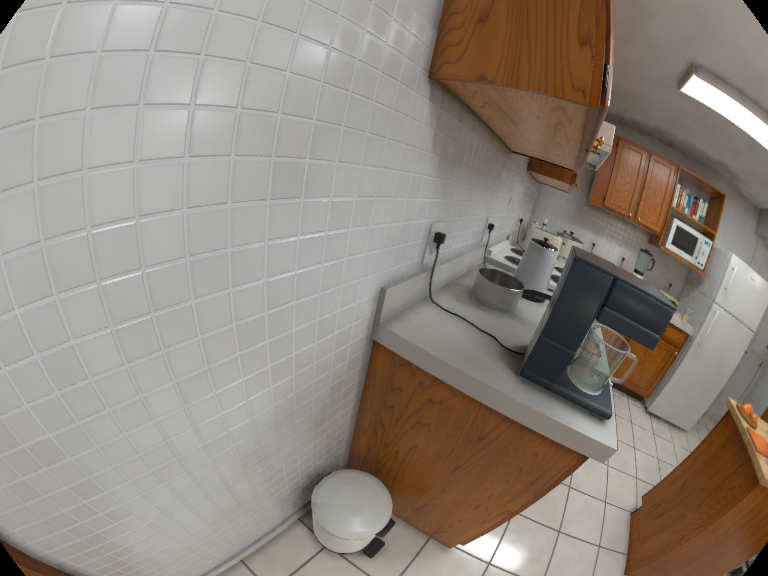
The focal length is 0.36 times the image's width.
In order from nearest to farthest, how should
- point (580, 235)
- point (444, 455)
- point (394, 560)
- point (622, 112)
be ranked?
point (444, 455), point (394, 560), point (622, 112), point (580, 235)

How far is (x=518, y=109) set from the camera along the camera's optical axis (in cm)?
47.7

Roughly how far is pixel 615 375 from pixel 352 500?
2456 millimetres

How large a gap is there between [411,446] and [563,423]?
1.449ft

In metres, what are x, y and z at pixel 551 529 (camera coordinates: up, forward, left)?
(-1.184, 0.807, -0.821)

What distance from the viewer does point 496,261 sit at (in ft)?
4.18

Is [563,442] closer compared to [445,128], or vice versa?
[563,442]

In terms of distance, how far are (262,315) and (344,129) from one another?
0.29 metres

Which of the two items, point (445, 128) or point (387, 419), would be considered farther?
point (387, 419)

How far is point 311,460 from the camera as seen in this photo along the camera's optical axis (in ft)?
2.34

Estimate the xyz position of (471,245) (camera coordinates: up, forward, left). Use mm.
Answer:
(173, 1080, -356)

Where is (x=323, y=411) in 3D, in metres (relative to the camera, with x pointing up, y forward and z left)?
(-0.312, 0.642, 0.153)

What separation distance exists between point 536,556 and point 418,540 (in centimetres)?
58.6

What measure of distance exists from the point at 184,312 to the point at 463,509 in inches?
36.27

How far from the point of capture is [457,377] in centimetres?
55.3

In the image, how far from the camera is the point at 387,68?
346 mm

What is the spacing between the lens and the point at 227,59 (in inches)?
7.04

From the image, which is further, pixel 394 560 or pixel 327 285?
pixel 394 560

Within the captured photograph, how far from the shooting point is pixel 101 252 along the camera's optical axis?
16.2cm

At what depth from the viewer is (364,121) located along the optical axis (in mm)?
369

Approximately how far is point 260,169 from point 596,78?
0.52 metres

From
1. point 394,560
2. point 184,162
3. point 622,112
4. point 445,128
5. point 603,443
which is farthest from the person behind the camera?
point 622,112

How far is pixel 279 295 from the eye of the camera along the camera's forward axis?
387 millimetres
